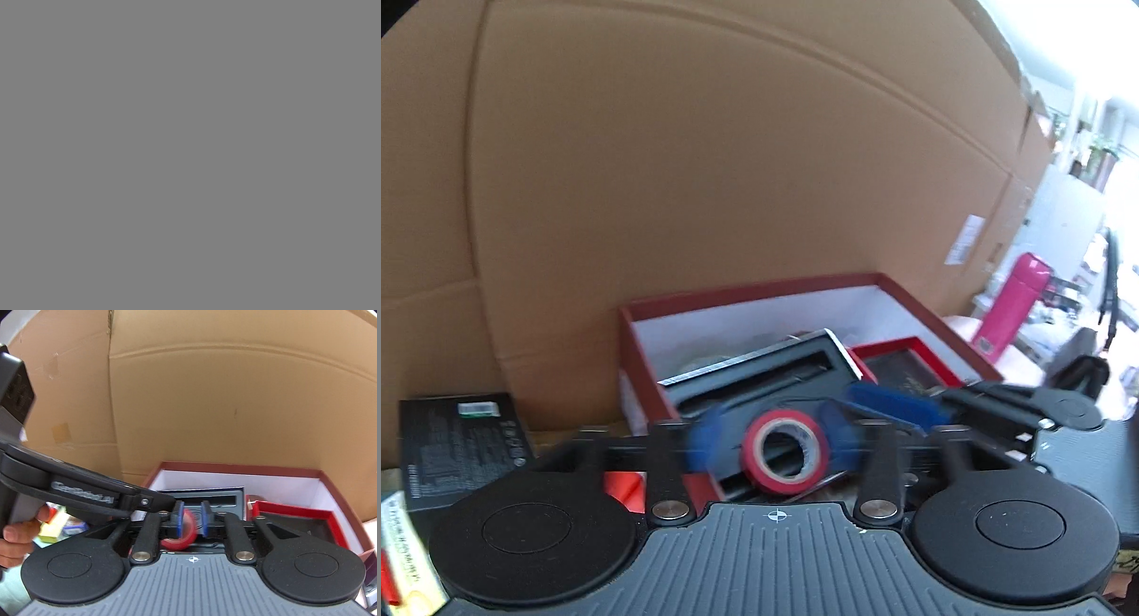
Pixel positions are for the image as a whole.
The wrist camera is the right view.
Point 962,77 is at a depth of 279 mm.
The smaller red-rimmed box at 907,367 lies at roughly 330 mm from the camera.
Out of point 654,117 and point 866,546, closest to the camera is point 866,546.
